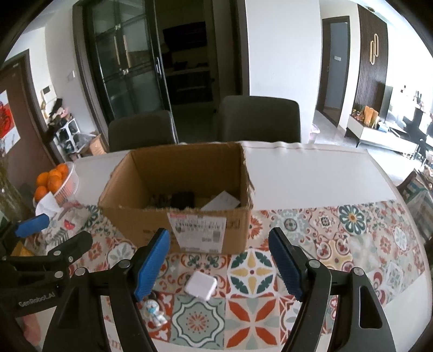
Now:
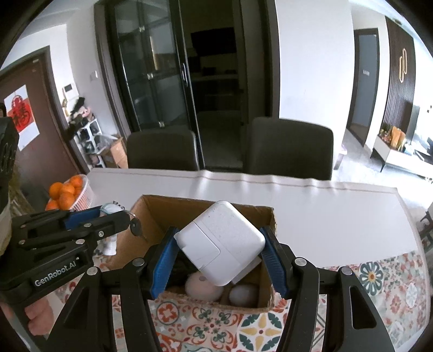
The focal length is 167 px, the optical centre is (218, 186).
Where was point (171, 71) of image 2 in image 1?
[145, 67]
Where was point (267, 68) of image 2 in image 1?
[236, 56]
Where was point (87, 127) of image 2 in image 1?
[65, 127]
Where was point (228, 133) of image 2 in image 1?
[202, 123]
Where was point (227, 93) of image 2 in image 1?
[199, 86]
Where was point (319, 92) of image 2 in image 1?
[287, 75]
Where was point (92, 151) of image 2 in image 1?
[72, 151]
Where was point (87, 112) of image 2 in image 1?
[65, 112]
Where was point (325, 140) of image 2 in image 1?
[292, 111]
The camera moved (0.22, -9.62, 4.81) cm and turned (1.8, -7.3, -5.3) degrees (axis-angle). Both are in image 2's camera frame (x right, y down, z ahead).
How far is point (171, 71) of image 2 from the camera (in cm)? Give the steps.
In image 1: (145, 67)
Lens distortion: too large to triangulate
Depth by eye: about 114.5 cm
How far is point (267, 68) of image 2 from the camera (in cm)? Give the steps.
In image 1: (236, 56)
Lens distortion: too large to triangulate
Depth by eye: about 104.6 cm
